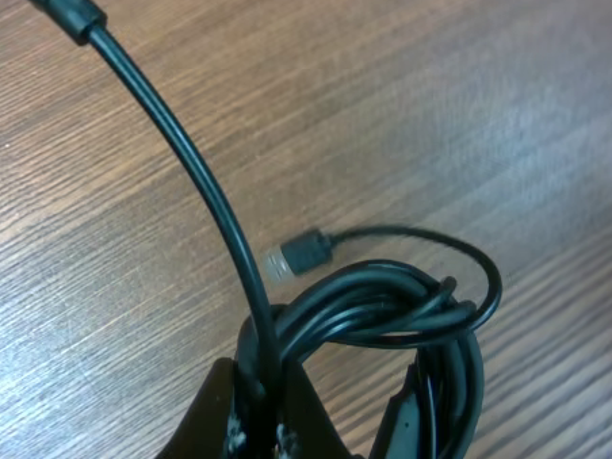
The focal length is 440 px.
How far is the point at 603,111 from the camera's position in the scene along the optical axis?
23.4cm

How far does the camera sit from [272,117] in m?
0.209

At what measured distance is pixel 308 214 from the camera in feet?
0.673

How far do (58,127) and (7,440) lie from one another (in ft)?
0.458

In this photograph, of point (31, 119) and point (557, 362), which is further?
point (557, 362)

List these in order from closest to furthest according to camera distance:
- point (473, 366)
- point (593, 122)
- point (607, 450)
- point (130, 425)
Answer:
point (473, 366) < point (130, 425) < point (607, 450) < point (593, 122)

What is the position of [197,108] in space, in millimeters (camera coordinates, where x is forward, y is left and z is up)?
(204, 52, 57)

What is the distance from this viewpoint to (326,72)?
0.709 feet

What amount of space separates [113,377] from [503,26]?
0.833 ft

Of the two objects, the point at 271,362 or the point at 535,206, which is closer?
the point at 271,362

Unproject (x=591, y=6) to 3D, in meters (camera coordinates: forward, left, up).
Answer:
(0.242, -0.147, 0.116)

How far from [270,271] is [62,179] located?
0.104 m

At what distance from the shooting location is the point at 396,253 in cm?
20.9

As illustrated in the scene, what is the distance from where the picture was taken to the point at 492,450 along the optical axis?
0.665 feet

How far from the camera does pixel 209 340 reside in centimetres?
19.1

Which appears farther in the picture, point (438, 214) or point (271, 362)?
point (438, 214)

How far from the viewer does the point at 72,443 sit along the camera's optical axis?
177 millimetres

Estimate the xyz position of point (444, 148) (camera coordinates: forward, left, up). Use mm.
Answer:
(219, -66, 39)

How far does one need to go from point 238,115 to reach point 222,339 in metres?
0.104

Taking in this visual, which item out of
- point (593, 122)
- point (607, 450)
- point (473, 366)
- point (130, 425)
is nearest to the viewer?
point (473, 366)

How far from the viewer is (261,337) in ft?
0.285

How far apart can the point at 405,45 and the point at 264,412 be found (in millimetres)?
197

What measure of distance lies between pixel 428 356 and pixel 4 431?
175 millimetres
